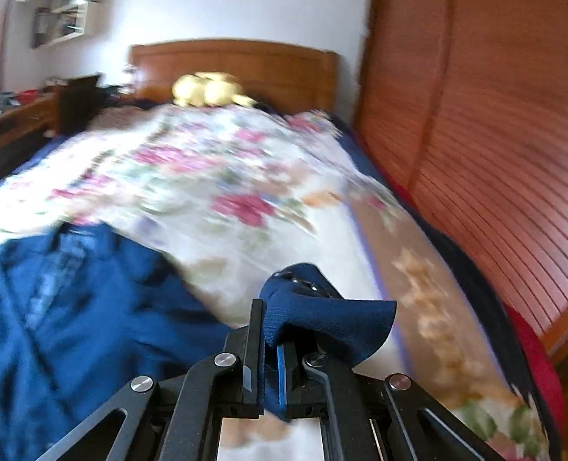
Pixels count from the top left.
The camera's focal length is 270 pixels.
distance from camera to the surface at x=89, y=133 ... 1012 mm.
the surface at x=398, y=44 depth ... 837 mm.
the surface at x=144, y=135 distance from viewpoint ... 1013 mm.
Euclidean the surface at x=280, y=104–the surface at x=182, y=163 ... 1111 mm.
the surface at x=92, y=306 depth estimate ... 279 mm.
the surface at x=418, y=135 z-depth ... 750 mm.
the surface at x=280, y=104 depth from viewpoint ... 1643 mm.
